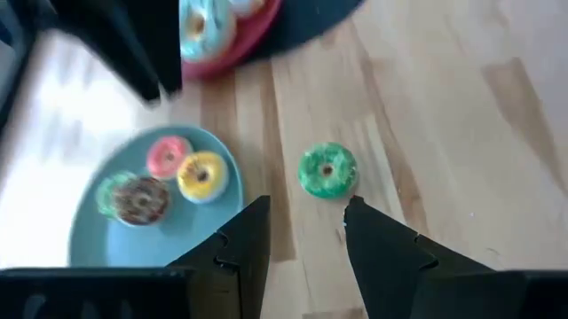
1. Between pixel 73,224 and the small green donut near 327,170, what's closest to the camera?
small green donut near 327,170
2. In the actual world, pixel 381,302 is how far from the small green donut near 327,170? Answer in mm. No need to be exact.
164
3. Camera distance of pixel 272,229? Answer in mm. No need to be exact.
245
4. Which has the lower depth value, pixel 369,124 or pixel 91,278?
pixel 91,278
